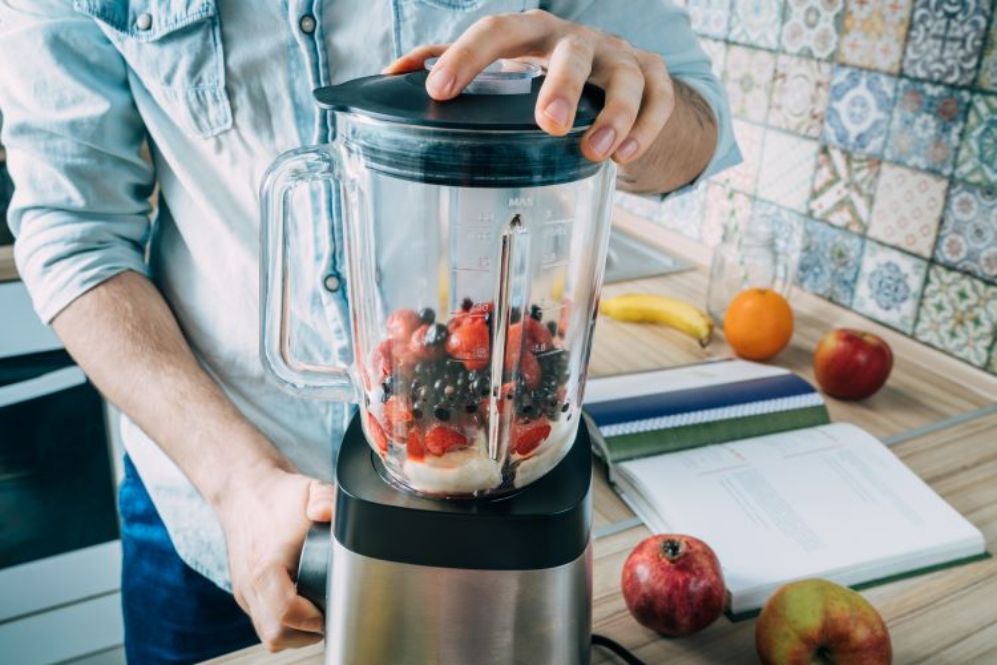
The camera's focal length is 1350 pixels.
**Please identify which of the open book and the banana is nearest the camera.**
open book

**How far does the open book @ (769, 480) sit from the black blender lid @ (464, 111)? Measure in mm. A rough figure will do. Digits only.**
503

**Depth estimate for the glass blender jar, please. Measure in mm. A rough figure will do. Digits only.**
750

**Work out how far the black blender lid @ (464, 111) is from the camera's viewpoint. Measure in mm. A rough figure will do. Digits only.**
661

